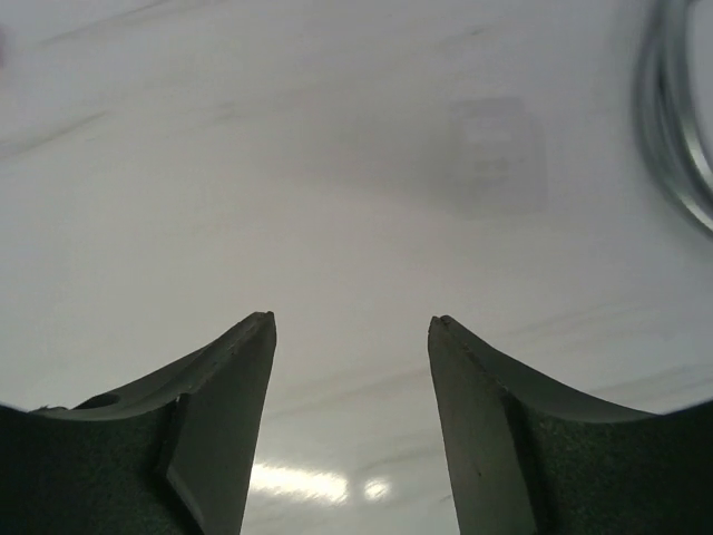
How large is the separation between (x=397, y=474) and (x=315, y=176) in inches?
7.67

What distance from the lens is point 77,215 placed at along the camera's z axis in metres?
0.256

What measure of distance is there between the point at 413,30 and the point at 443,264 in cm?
14.4

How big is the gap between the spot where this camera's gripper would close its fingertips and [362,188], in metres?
0.137

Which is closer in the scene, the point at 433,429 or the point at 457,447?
the point at 457,447

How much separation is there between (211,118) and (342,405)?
192 millimetres

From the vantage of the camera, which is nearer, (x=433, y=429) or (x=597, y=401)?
(x=597, y=401)

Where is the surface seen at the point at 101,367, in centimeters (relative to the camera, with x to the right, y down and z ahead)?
(-15.6, 5.9, 26.3)

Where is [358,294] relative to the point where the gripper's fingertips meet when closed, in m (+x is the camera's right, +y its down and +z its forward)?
(0.005, -0.003, 0.122)

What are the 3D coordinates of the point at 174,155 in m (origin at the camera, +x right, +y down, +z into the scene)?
(-0.110, -0.068, 0.258)

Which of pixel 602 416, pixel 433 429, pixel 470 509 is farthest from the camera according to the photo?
pixel 433 429

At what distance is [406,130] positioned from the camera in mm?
267

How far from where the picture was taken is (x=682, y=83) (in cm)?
25.4

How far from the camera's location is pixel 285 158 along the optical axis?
263mm

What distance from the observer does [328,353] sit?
27.2cm

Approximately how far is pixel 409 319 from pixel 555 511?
21.0 cm

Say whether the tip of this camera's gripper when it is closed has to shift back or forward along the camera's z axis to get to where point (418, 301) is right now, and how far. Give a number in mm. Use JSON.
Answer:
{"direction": "forward", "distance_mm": 125}

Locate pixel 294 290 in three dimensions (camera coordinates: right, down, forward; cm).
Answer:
(-4.0, 1.2, 26.8)

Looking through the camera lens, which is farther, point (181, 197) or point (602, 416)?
point (181, 197)

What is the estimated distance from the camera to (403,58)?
0.867ft

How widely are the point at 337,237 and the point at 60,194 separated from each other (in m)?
0.165

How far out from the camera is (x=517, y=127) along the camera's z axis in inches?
10.71

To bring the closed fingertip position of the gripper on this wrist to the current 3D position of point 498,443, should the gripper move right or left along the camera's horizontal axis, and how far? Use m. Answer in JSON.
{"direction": "right", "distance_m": 0.032}

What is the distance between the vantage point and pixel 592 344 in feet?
0.933

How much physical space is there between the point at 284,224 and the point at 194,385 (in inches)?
7.43

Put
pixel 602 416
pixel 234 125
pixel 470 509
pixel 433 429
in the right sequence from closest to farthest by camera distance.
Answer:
pixel 602 416
pixel 470 509
pixel 234 125
pixel 433 429

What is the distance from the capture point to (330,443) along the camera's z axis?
0.276m
